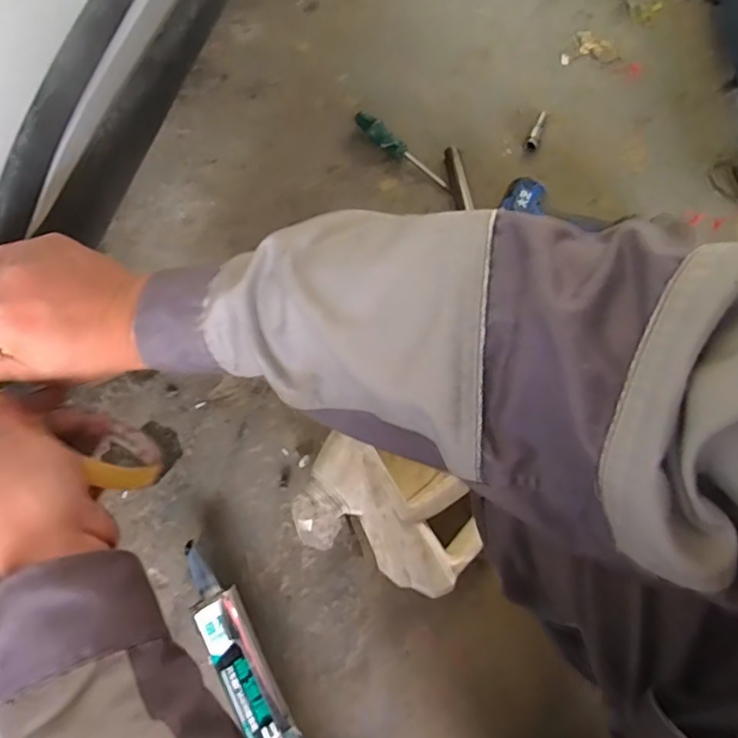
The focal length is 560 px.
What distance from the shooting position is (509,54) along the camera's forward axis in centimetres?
93.2

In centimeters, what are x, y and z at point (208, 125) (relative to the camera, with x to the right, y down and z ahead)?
(-25.3, -38.3, 82.7)

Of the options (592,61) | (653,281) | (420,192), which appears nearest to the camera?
(653,281)

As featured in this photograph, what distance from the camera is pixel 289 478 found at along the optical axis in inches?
26.33

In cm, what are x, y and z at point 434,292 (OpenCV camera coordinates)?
(2.9, -3.7, 26.1)

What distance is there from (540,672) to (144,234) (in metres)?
0.700

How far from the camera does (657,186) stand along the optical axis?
0.853m

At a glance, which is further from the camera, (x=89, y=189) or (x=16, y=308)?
(x=89, y=189)

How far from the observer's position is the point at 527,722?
59.5 cm

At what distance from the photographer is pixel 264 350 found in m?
0.305

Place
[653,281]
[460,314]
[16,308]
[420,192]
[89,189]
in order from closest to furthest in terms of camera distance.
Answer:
1. [653,281]
2. [460,314]
3. [16,308]
4. [89,189]
5. [420,192]

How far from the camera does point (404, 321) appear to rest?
0.266 m

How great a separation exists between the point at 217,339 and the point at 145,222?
53.6 centimetres

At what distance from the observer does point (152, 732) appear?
251 mm

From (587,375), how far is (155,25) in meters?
0.439

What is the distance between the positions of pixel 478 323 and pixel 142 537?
0.525 m

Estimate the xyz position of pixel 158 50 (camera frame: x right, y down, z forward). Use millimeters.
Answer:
(-181, -274, 445)

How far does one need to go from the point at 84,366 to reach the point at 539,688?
53.2cm

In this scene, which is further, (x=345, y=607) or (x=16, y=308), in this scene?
(x=345, y=607)

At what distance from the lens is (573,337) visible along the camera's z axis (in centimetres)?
21.8

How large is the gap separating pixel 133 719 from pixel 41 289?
0.218 meters

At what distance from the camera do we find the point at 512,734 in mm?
595

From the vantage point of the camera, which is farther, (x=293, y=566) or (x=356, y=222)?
(x=293, y=566)
